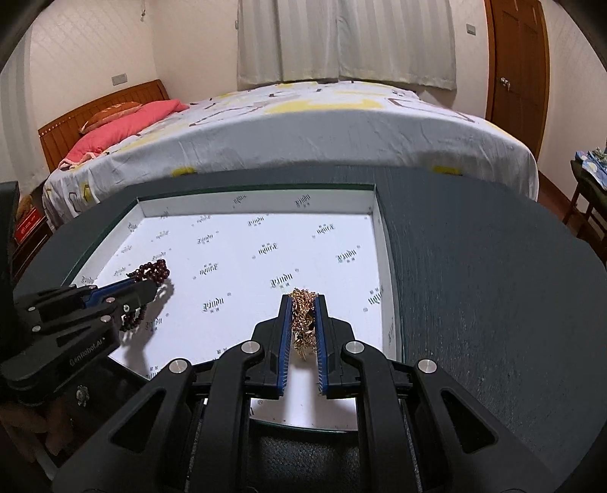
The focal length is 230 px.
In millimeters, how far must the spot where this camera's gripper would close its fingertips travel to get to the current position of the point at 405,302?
85

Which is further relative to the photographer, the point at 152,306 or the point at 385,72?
the point at 385,72

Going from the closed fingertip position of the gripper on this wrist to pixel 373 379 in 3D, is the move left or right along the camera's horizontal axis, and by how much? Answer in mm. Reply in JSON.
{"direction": "right", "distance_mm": 20}

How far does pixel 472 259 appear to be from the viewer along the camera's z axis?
0.621 ft

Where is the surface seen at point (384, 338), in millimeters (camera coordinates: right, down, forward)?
(52, 61, 137)

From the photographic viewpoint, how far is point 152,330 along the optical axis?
15.5 centimetres

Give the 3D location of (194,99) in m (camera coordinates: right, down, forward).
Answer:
(-0.989, -1.318, 1.655)

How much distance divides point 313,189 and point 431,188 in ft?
0.65

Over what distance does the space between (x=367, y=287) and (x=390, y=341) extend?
5.7 cm

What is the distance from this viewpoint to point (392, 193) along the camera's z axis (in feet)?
0.98

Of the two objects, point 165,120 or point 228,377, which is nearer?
point 228,377

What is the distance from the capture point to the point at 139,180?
1.708ft

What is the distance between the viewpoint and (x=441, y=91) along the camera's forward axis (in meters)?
1.28

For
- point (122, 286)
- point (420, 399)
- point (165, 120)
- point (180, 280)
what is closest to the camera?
point (420, 399)

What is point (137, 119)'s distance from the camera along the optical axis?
0.97 meters

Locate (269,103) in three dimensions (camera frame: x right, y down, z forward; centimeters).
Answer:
(-10.1, -42.2, 60.3)

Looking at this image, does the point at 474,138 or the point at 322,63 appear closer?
the point at 474,138

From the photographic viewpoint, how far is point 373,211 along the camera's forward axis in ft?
0.76

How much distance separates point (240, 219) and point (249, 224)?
18mm

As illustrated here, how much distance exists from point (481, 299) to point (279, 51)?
190.1 centimetres

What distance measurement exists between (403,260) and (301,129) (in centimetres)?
32.6

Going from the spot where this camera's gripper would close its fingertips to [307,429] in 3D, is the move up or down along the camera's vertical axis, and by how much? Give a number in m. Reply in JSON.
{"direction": "down", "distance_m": 0.045}

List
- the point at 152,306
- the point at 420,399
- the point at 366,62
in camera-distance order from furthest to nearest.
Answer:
the point at 366,62, the point at 152,306, the point at 420,399

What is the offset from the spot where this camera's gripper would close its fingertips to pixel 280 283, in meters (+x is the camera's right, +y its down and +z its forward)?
(-0.019, -0.005, 0.057)

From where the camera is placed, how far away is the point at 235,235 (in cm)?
23.9

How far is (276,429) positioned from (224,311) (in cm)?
9.8

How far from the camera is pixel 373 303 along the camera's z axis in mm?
163
